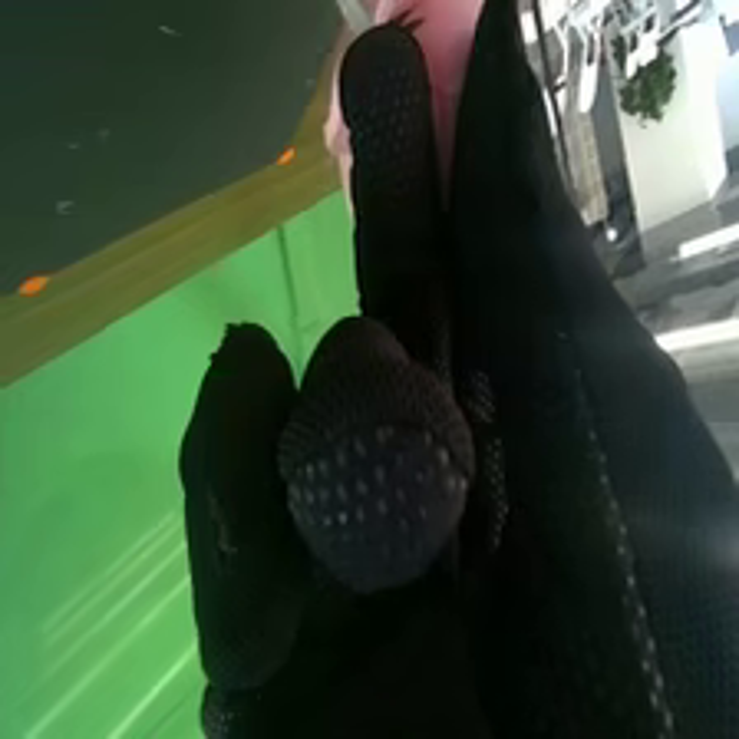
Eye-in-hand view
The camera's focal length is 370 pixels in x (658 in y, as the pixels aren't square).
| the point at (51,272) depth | 19.3cm. |
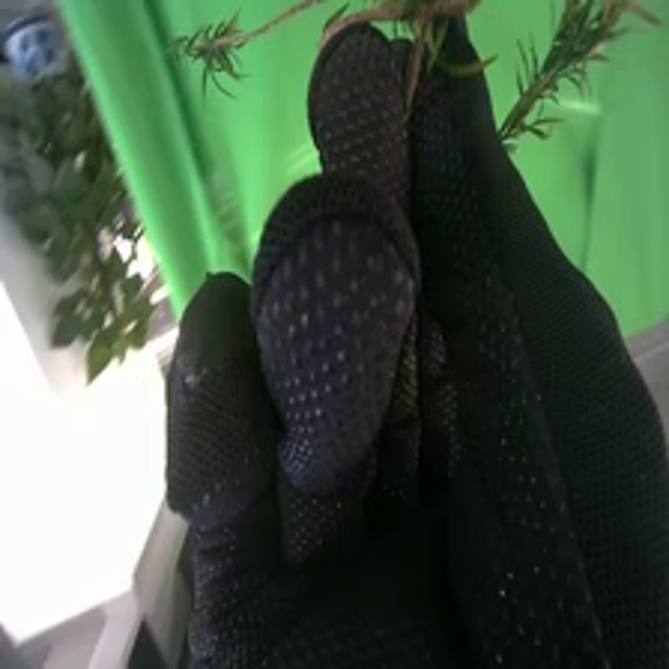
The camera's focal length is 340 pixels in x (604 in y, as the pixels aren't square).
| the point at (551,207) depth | 108.0cm. |
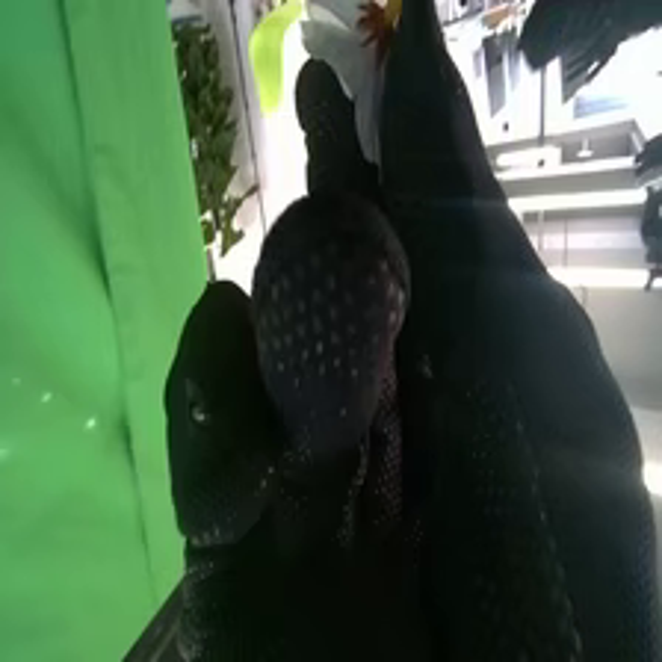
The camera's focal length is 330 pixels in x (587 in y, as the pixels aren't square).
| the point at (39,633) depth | 84.6cm. |
